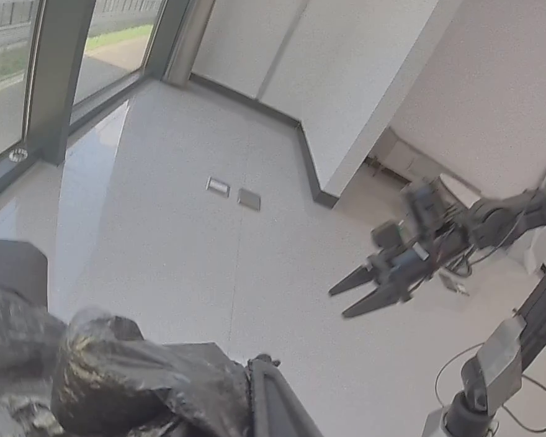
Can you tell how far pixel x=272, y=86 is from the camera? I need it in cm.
Estimated at 268.1 centimetres.
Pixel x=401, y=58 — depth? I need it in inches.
58.8 inches, roughly.
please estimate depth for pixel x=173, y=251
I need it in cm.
It's roughly 109.5 centimetres from the lens.
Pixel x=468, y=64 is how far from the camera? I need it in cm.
248.4 centimetres, roughly.
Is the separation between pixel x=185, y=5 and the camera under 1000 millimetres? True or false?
false
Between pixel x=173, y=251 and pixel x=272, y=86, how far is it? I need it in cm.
Close to 206.6 centimetres.
